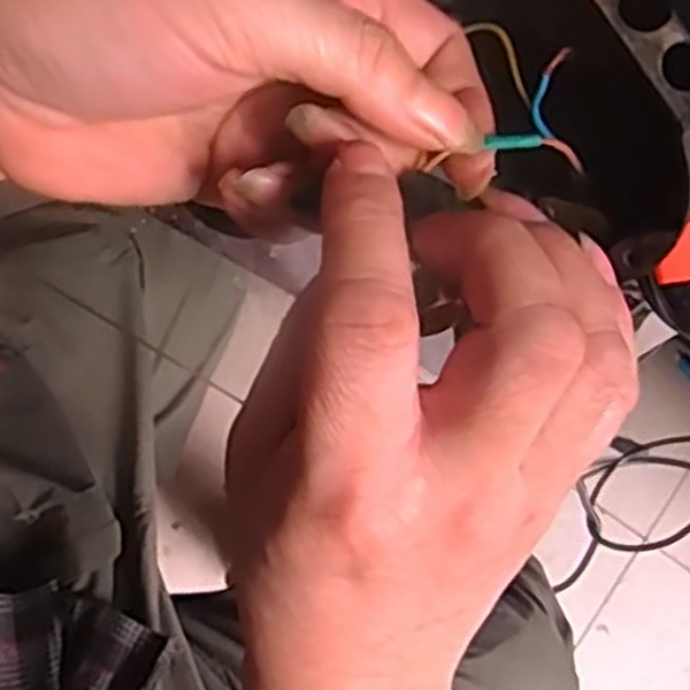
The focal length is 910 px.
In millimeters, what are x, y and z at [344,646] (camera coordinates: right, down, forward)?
(0, 78, 238)

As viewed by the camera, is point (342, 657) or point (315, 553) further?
point (342, 657)

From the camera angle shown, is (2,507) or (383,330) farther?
(2,507)

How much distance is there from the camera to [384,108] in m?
0.217

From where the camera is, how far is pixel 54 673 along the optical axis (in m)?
0.436

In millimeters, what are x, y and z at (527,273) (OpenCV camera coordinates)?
(40, -16, 197)

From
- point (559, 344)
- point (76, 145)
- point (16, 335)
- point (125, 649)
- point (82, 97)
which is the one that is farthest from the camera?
point (16, 335)

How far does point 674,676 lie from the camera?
1.064 m

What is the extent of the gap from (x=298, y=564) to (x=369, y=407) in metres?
0.047

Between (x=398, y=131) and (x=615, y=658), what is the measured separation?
99.2 centimetres

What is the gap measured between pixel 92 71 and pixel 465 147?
0.090 metres

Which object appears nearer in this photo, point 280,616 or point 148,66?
point 148,66

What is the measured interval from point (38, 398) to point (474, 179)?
366mm

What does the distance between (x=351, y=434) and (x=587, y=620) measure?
0.956 m

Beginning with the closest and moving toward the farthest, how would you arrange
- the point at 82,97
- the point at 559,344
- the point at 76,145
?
1. the point at 559,344
2. the point at 82,97
3. the point at 76,145

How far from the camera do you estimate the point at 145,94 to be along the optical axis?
211mm

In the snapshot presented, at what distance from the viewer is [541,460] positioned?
8.64 inches

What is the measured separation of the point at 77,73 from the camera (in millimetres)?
207

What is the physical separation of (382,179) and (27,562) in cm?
34.4

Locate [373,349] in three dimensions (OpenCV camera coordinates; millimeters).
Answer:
(6, 1, 198)

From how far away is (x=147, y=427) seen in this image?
0.554 m

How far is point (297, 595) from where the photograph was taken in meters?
0.228

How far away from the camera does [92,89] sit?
0.690ft
